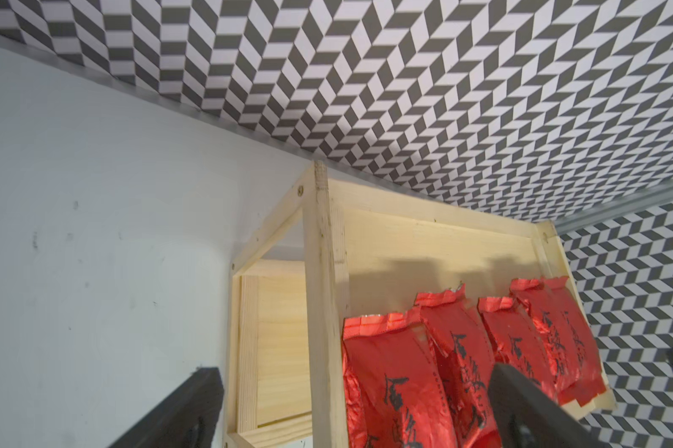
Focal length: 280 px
(1) What's the approach distance from the fingertips to the red foil sachet near (398, 413)? Answer in centimetres.
Solution: 1.9
(2) What's the left-right separation from the fingertips to the red foil sachet near (398, 413)? Answer in centimetres.
Solution: right: 2.7
(3) Up or down from the gripper's aim in the wrist cam: how far to the red foil sachet near (398, 413)? Answer in centimetres.
Solution: down: 5.4
